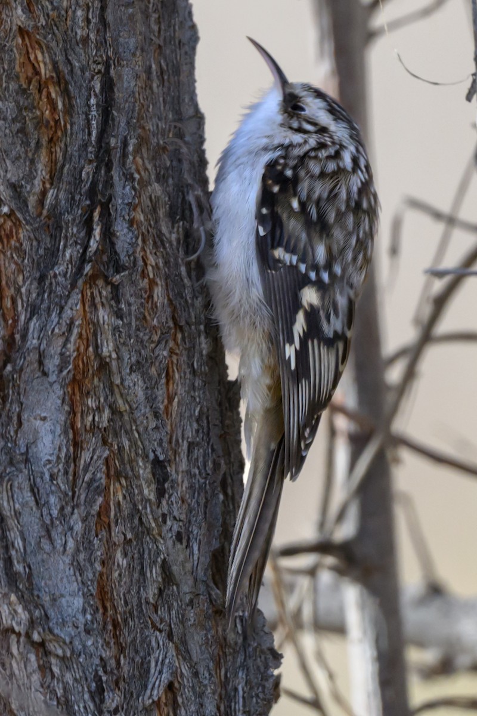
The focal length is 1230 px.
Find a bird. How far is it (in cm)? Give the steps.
Pixel: (288, 286)
Opposite edges: (250, 617), (305, 85)
Size in the image = √((305 − 250)² + (617 − 85)²) = 535 px
True size ≈ 11.0 cm
Distance = focal length × true size ÷ size in the image = 1230 × 11.0 ÷ 535 = 25.3 cm
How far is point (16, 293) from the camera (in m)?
0.202
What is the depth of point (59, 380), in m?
0.202
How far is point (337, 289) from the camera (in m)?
0.259
